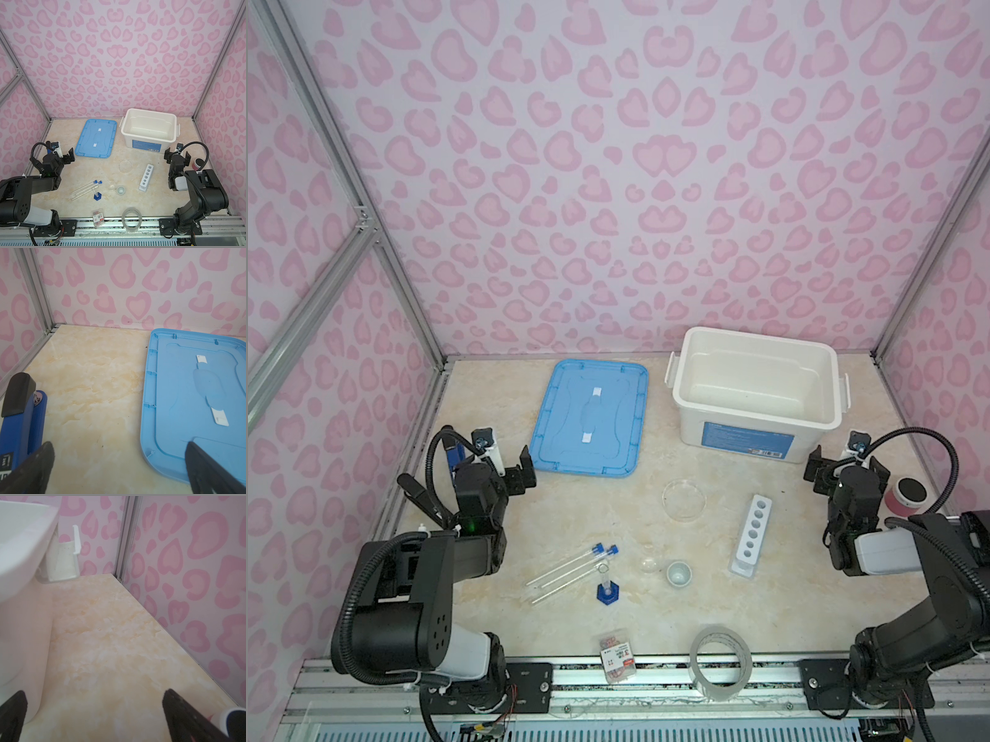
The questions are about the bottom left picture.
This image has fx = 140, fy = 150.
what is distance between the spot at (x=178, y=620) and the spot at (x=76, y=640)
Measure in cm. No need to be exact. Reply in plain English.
Going straight from the spot at (x=178, y=620) to the spot at (x=76, y=640) covers 25cm.
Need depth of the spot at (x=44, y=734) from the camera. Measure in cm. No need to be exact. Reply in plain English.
The spot at (x=44, y=734) lies at roughly 14cm from the camera.
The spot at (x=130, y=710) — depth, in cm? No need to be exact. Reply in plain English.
The spot at (x=130, y=710) lies at roughly 18cm from the camera.
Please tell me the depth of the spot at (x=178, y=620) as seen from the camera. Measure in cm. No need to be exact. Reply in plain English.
In camera coordinates, the spot at (x=178, y=620) has a depth of 36cm.
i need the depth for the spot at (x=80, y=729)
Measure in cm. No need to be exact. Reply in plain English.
In camera coordinates, the spot at (x=80, y=729) has a depth of 15cm.
